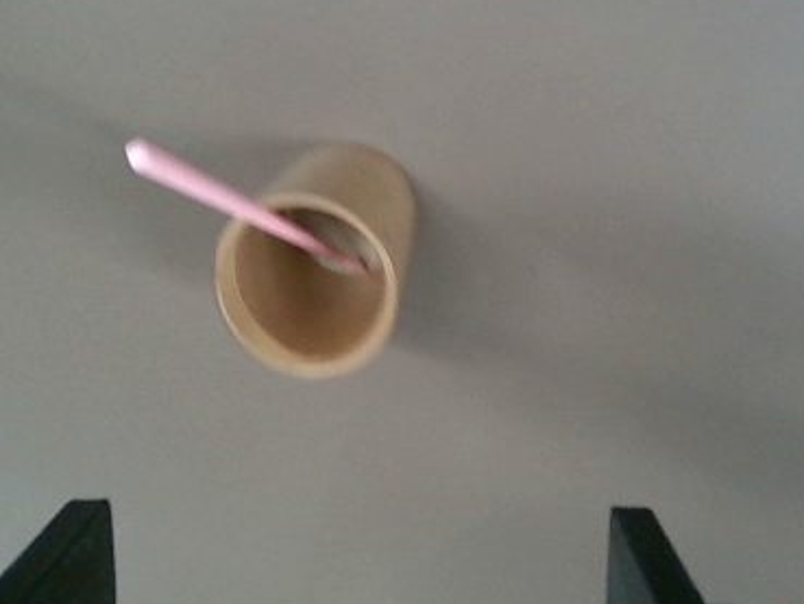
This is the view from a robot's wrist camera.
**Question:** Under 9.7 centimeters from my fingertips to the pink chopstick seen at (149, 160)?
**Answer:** no

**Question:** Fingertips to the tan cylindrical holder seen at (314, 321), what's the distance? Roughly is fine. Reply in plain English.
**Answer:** Distance from the claw tips to the tan cylindrical holder seen at (314, 321) is estimated at 26 centimeters.

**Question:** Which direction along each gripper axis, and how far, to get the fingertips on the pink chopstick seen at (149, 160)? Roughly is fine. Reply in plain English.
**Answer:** Measured from the fingertips in the gripper's frame, the pink chopstick seen at (149, 160) lies 8 centimeters left, 7 centimeters up and 11 centimeters forward.

